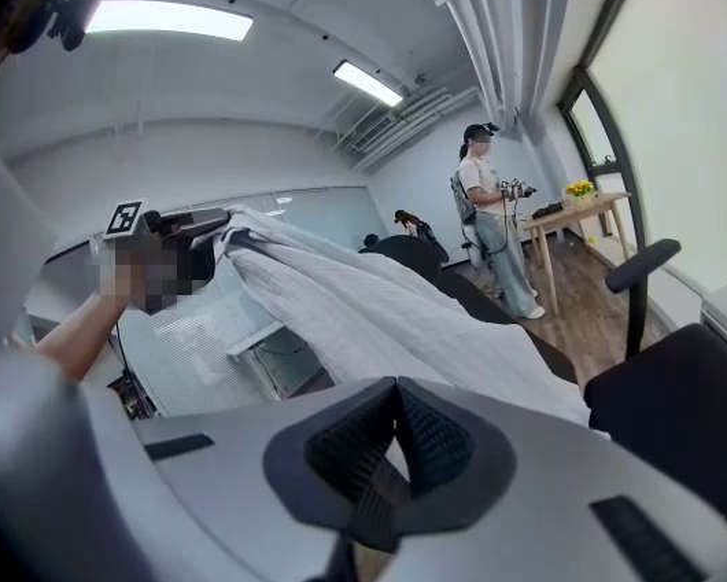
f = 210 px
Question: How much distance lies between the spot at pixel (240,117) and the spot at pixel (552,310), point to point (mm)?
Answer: Around 4071 mm, point to point.

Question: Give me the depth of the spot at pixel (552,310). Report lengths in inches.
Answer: Somewhere near 48.8 in.

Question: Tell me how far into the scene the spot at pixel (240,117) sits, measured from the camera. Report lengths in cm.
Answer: Close to 206.1 cm.

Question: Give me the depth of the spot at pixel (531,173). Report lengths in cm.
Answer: Depth: 224.5 cm.

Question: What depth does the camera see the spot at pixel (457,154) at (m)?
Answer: Approximately 2.952 m.

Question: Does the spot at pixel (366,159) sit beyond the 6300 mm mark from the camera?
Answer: nope

